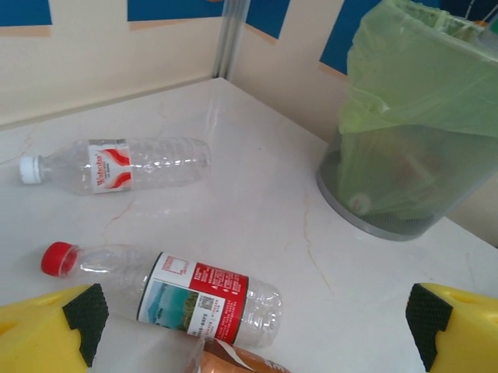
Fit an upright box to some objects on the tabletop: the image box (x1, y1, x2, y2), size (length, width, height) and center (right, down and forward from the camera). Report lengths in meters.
- clear plastic bottle: [19, 138, 210, 194]; [0.221, 0.046, 0.063]; [-0.162, -0.020, 0.398] m

